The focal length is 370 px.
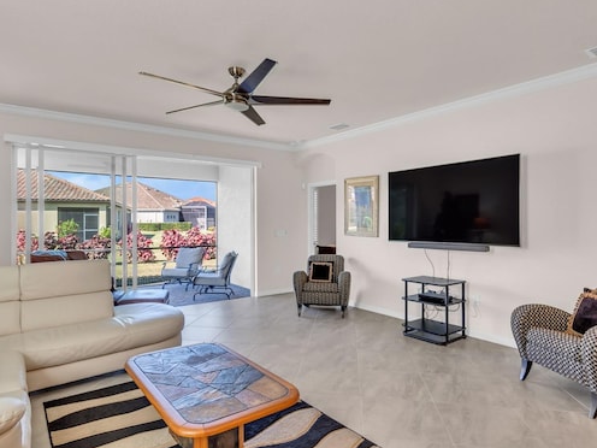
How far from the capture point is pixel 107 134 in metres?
5.07

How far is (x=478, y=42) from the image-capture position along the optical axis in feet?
9.67

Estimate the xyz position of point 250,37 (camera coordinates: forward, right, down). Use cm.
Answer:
(278, -36, -139)

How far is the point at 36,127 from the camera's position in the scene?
180 inches

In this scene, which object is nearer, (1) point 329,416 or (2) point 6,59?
(1) point 329,416

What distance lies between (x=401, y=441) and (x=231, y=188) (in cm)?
654

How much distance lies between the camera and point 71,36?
275 cm

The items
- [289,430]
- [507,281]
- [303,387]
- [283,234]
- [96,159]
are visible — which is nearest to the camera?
[289,430]

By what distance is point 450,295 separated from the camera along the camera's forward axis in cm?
448

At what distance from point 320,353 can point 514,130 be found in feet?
10.2

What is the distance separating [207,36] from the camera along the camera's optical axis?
277 cm

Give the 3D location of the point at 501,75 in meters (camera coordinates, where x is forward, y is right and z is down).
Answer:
(3.62, 1.94, -1.42)

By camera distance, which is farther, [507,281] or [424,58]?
[507,281]

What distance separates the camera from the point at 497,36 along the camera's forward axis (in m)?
2.85

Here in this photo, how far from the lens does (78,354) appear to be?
289 centimetres

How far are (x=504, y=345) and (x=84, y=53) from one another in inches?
194

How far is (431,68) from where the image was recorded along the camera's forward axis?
3425 millimetres

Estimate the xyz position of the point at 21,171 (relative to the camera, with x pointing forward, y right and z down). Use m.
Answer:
(4.57, -3.48, -0.65)

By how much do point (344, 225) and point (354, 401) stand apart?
3515 millimetres

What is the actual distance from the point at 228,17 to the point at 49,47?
155 centimetres

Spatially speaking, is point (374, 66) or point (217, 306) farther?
point (217, 306)

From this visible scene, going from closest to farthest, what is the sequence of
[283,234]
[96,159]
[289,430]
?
[289,430], [96,159], [283,234]

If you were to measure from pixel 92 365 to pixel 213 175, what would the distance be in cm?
608
